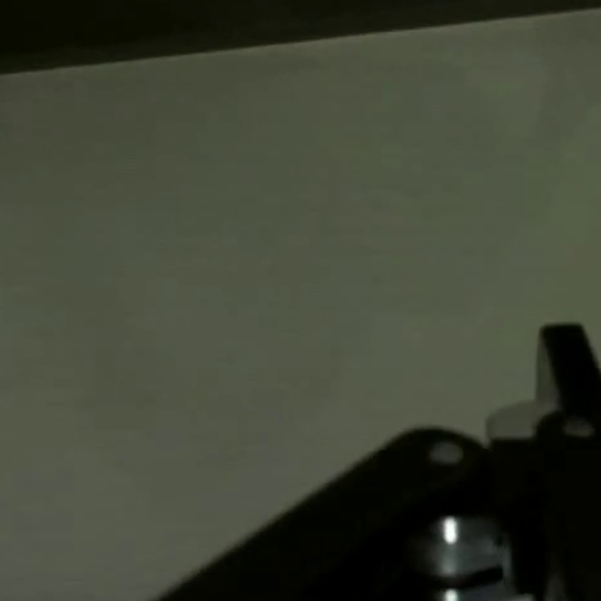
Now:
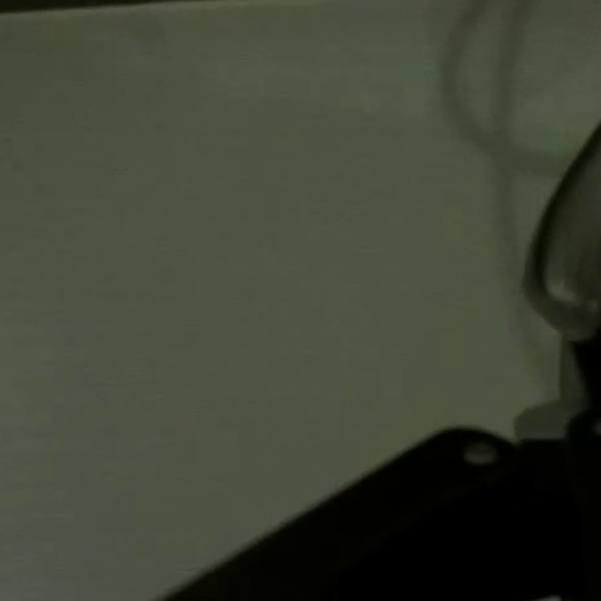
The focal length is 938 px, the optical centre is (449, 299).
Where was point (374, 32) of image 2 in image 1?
[496, 52]
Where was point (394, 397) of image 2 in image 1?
[530, 303]
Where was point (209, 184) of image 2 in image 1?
[388, 167]
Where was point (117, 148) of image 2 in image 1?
[320, 145]
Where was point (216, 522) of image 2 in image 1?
[418, 391]
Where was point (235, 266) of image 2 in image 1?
[413, 222]
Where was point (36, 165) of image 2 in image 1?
[264, 160]
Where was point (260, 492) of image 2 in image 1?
[445, 370]
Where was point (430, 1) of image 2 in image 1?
[535, 28]
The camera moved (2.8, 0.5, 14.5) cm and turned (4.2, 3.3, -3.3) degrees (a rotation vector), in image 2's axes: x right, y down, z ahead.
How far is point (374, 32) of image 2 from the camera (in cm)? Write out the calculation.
Same point in image 1: (496, 52)
Lens distortion: small
Corrected for the turn = (496, 52) rotated by (-4.2, -3.3, 3.3) degrees = (454, 126)
Disparity in y = 126 - 32 = 94 px
Pixels from centre = 126 - 299 = -173 px
Depth = (focal length × move down - pixels from centre × move ahead) / disparity = (938 × 0.5 - (-173) × 14.5) / 94 = (469 - (-2508.5)) / 94 = 2977.5 / 94 = 31.7 cm
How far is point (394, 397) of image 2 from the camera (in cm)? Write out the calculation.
Same point in image 1: (530, 303)
Lens distortion: small
Corrected for the turn = (530, 303) rotated by (-4.2, -3.3, 3.3) degrees = (474, 375)
Disparity in x = 474 - 394 = 80 px
Pixels from centre = 474 - 449 = 25 px
Depth = (focal length × move right - pixels from centre × move ahead) / disparity = (938 × 2.8 - 25 × 14.5) / 80 = (2626.4 - 362.5) / 80 = 2263.9 / 80 = 28.3 cm
